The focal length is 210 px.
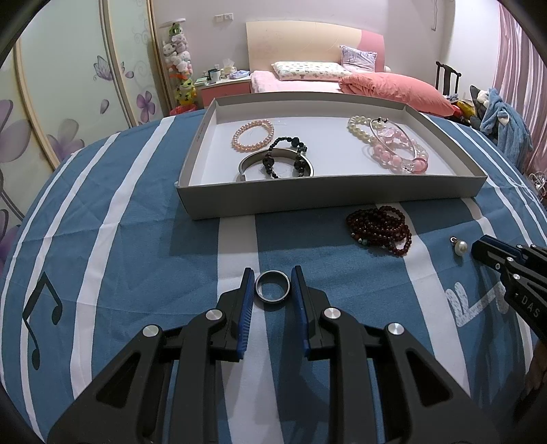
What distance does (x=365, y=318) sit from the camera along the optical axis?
10.8 centimetres

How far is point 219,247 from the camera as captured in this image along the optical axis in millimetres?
143

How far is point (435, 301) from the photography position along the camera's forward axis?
10.7cm

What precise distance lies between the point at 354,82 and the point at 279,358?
4.868 ft

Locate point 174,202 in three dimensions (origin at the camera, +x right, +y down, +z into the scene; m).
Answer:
(-0.088, -0.017, 0.173)

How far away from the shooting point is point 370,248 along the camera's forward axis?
0.14 metres

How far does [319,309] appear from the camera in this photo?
0.08 m

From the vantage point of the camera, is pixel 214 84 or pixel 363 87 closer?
pixel 363 87

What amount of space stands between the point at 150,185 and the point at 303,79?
5.620 feet

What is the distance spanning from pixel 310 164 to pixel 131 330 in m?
0.19

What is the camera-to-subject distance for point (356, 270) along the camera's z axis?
12.9 centimetres

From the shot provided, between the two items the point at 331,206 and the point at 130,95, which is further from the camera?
the point at 130,95

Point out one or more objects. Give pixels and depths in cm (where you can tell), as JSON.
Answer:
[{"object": "dark red bead bracelet", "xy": [379, 229]}, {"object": "grey tray", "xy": [307, 201], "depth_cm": 15.2}, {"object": "dark metal ring", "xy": [272, 290]}, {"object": "pink bead bracelet", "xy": [253, 136]}, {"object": "silver bangle", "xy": [284, 161]}]

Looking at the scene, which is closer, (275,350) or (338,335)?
(338,335)

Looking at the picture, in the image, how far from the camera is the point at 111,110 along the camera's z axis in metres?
0.87

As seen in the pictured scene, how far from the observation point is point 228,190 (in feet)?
0.45

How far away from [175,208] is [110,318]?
0.11 meters

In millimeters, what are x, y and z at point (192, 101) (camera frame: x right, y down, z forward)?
(-750, -1121, 1641)
